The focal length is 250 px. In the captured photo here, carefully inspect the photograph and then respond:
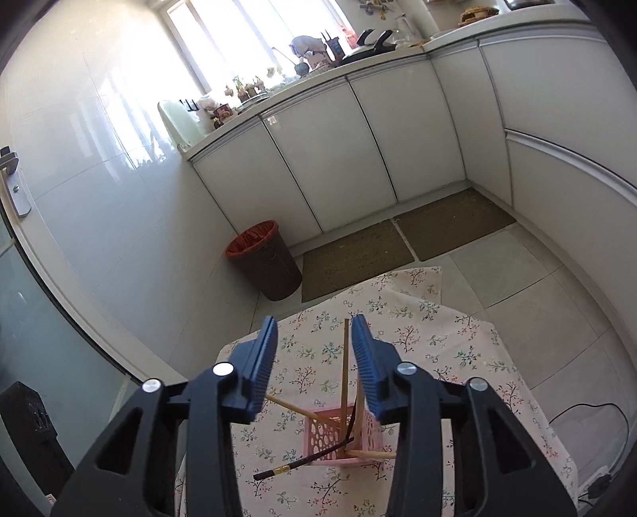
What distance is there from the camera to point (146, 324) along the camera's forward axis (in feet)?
1.814

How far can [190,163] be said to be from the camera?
3.259 feet

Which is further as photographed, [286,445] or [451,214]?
[451,214]

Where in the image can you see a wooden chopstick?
[344,366]

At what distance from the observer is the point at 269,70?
121.5cm

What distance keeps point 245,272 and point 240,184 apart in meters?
0.412

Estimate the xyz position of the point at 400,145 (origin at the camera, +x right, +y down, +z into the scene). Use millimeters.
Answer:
(384, -527, 961)

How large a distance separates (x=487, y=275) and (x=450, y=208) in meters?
0.483

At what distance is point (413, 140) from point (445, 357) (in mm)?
960

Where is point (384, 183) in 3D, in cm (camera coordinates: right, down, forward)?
(32.8, -37.3, 107.6)

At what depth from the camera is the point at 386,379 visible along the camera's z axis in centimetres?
7.1

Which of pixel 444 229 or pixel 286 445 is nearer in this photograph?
pixel 286 445

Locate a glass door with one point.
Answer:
(48, 318)

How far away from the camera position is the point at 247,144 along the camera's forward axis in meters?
0.966

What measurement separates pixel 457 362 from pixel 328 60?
154.5 centimetres

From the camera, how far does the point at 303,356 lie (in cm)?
46.5

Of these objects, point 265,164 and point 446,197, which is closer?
point 265,164

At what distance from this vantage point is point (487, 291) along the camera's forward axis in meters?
0.639

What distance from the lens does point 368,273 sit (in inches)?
38.80
